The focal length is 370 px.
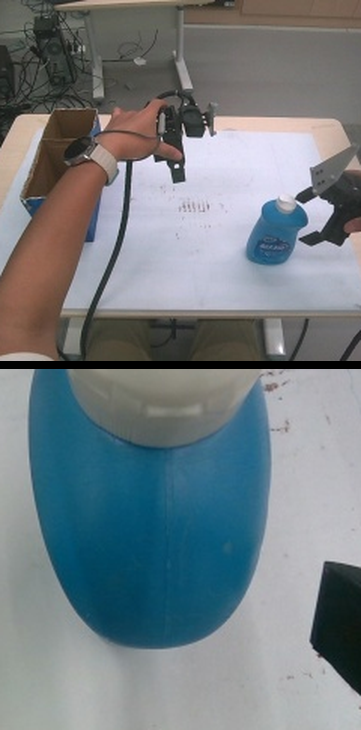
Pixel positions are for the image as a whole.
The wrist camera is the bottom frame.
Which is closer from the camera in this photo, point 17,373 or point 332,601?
point 332,601

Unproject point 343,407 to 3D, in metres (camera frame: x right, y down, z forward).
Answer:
(0.113, -0.101, 0.291)

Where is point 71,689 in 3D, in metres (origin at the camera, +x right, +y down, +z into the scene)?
(-0.064, 0.082, 0.209)

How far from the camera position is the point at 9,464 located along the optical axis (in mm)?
234

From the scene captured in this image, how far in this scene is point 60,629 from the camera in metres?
0.216

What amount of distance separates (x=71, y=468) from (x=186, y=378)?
0.026 meters

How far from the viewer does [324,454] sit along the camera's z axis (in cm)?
27.9

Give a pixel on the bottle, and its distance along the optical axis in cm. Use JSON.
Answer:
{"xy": [152, 512], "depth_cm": 6.6}

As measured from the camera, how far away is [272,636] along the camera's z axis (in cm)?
24.1

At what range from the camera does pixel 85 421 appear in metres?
0.062

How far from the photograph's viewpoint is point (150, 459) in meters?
0.063

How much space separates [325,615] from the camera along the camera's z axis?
9.8cm

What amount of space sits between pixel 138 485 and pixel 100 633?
0.126 feet

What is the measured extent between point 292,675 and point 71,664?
133mm

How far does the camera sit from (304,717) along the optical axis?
9.17 inches

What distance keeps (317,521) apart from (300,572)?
38 mm

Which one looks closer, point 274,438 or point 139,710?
point 139,710

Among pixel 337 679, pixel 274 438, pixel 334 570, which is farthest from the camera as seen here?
pixel 274 438
